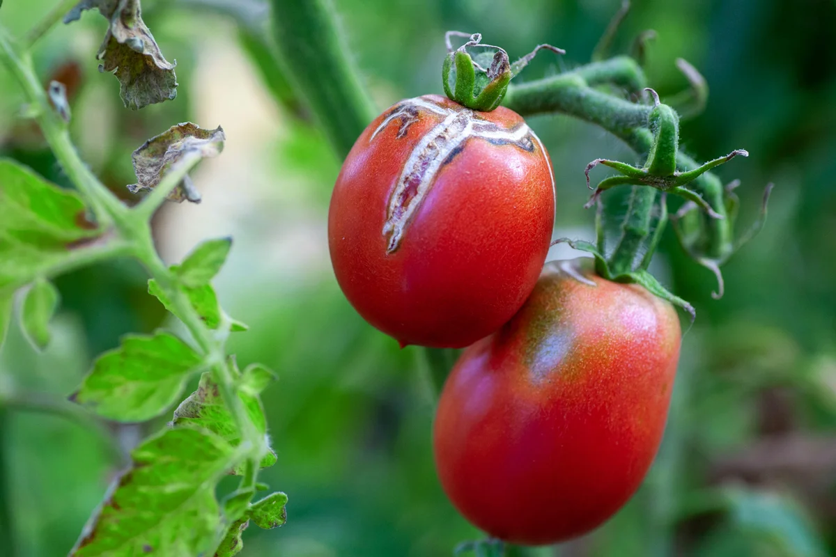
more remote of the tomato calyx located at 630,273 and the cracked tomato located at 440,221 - the tomato calyx
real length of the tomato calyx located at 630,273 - 3.9cm
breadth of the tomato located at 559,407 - 5.2cm
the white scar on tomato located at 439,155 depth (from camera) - 27.9cm
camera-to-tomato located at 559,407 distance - 30.6cm
